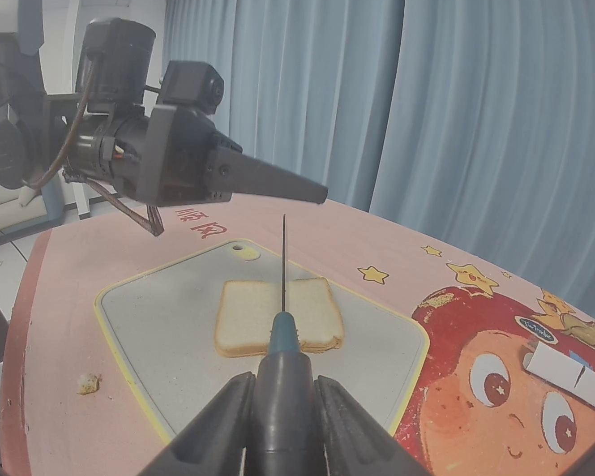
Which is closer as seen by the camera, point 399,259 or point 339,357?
point 339,357

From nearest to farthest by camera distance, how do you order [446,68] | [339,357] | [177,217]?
1. [339,357]
2. [177,217]
3. [446,68]

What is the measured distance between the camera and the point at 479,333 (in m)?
0.185

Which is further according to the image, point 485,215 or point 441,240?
point 441,240

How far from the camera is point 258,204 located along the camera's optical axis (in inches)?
18.62

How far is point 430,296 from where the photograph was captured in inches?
9.37

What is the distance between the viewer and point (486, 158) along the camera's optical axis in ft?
2.160

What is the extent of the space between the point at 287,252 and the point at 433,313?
7.16 inches

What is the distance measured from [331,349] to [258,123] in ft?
4.844

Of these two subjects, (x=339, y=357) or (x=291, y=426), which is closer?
(x=291, y=426)

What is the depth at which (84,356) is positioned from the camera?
0.390ft

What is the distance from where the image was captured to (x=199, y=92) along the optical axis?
127mm

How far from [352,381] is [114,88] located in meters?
0.265

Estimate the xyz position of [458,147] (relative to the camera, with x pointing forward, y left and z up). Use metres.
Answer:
(0.718, -0.578, 0.333)

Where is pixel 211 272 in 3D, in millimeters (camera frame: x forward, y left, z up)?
(237, 91, -36)

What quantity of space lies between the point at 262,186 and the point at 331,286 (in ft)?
0.456

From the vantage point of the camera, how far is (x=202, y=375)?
128 mm

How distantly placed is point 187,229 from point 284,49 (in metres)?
1.256

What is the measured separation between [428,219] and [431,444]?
869 mm

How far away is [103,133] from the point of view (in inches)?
4.87

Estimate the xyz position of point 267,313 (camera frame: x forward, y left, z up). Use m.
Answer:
(0.175, 0.024, -0.059)

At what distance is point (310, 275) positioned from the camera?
249 mm

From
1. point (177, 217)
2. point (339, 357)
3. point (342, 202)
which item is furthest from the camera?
point (342, 202)
